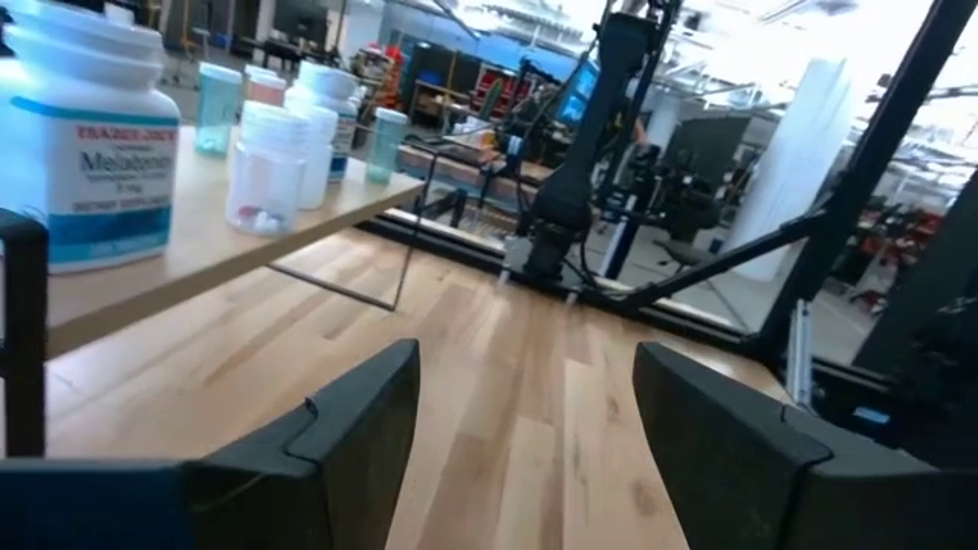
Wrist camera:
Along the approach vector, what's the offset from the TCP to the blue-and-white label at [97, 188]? Roughly 65mm ahead of the tips.
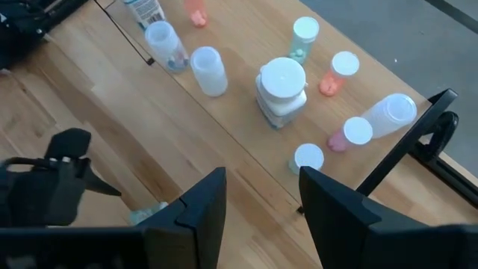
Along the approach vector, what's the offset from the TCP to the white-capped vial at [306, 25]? Roughly 174mm ahead of the tips.
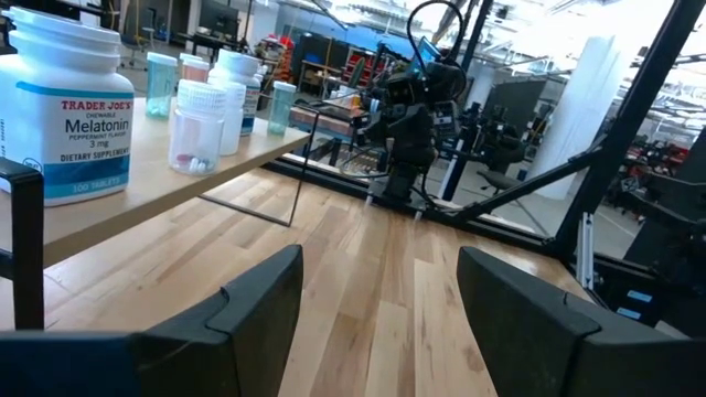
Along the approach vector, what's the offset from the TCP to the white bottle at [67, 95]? Roughly 64mm ahead of the tips.
